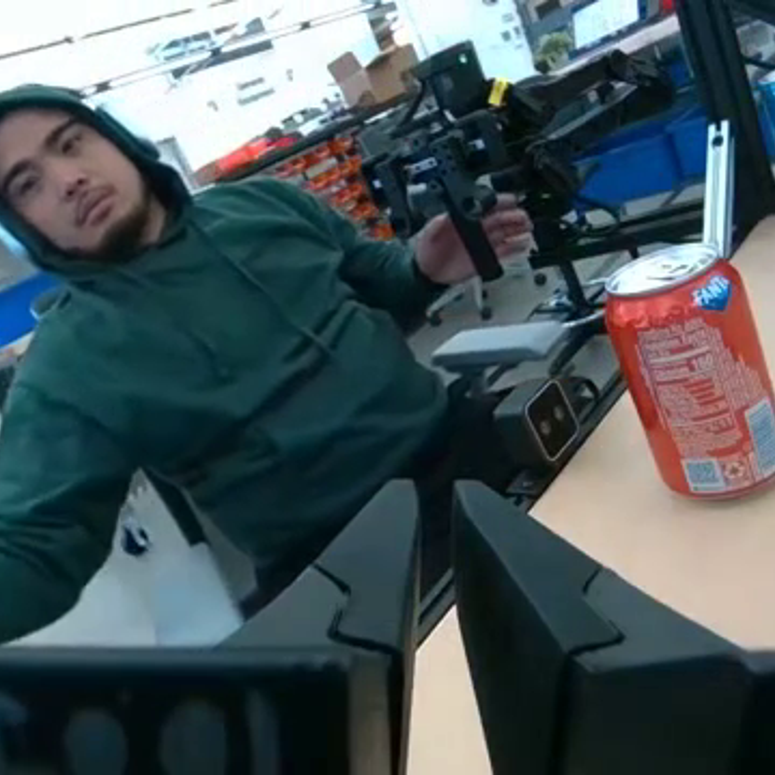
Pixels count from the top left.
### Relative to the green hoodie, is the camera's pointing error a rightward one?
Yes

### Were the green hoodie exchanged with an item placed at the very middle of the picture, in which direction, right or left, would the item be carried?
Left

